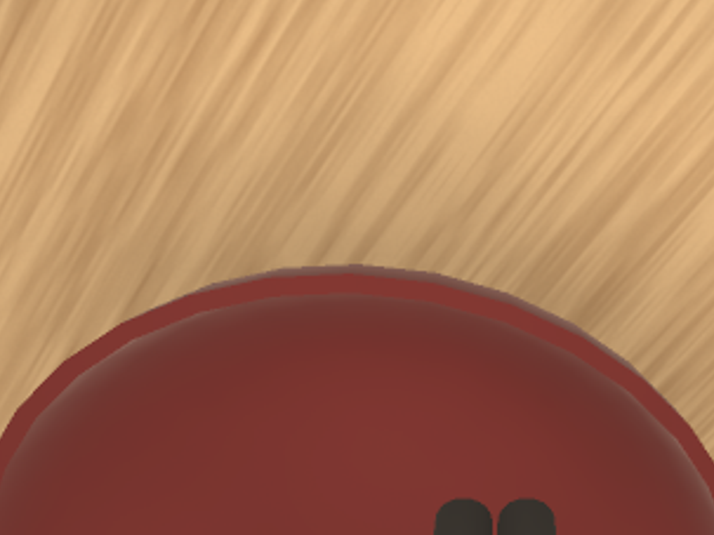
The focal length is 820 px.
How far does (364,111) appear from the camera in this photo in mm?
147

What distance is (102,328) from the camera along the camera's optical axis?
17.2 centimetres

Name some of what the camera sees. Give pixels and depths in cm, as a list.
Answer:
- bowl (316, 498): 17.5 cm

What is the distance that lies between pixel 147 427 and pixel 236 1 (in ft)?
0.26

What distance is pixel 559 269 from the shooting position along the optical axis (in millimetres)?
152

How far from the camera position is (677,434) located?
120 millimetres

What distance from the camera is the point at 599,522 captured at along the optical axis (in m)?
0.16

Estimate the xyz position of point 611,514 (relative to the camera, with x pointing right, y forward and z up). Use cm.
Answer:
(5.2, 16.0, -5.1)

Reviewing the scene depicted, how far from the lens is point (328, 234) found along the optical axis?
0.16 m

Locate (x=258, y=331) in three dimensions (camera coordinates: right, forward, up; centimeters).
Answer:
(-1.7, 15.2, -1.2)

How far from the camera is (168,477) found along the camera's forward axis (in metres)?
0.17

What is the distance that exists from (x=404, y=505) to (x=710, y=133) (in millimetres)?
97

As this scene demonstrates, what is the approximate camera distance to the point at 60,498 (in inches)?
6.34
